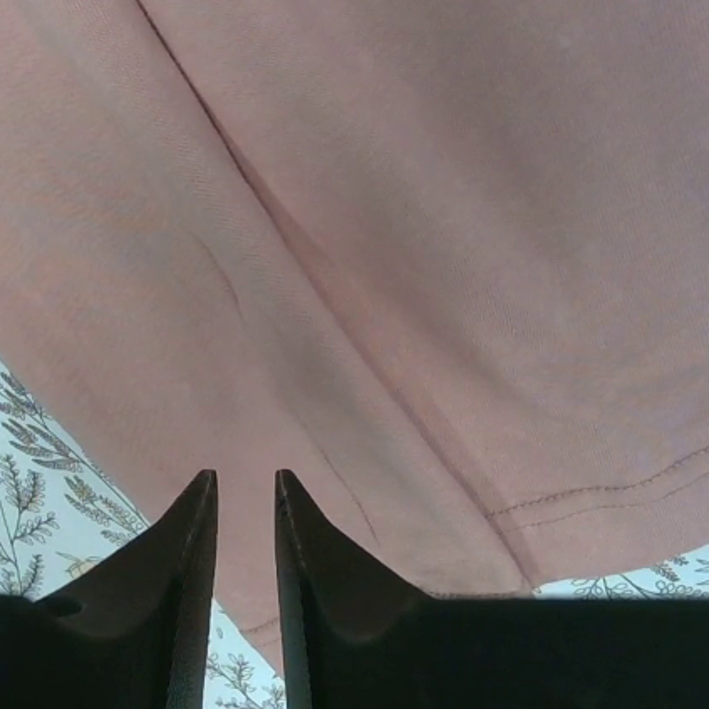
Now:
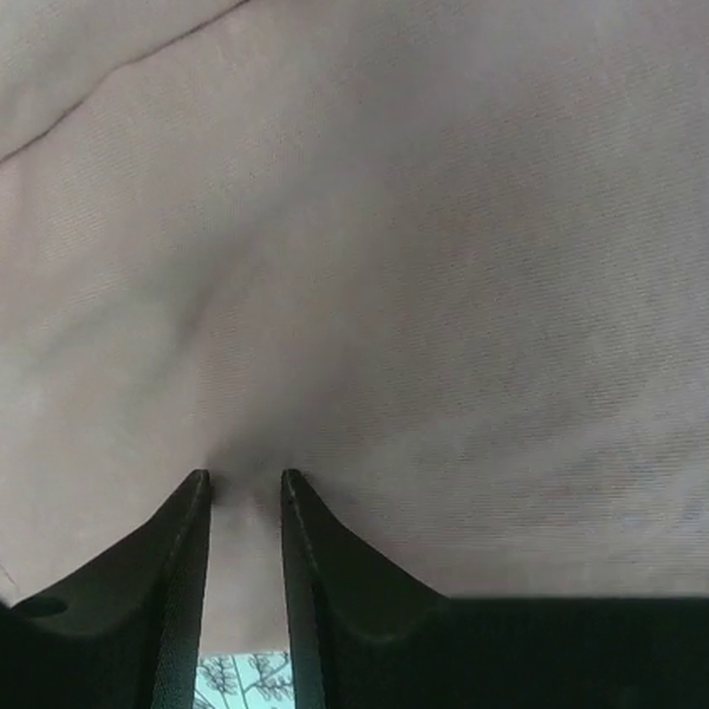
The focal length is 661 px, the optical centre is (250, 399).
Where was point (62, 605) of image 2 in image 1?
on the gripper
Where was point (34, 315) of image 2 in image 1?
out of view
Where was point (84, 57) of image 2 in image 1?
out of view
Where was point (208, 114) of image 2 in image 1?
out of view
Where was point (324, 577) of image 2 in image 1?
on the gripper
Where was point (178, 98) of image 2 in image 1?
out of view
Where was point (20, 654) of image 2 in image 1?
on the gripper
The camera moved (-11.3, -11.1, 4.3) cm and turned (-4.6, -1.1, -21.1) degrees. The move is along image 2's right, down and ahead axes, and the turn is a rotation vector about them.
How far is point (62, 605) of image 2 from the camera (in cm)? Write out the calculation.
Match in image 1: it moves with the camera, so can't triangulate
Depth by eye: about 7.5 cm
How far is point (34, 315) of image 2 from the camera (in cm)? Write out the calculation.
Match in image 1: out of view, so can't triangulate
Depth by eye: about 15.4 cm
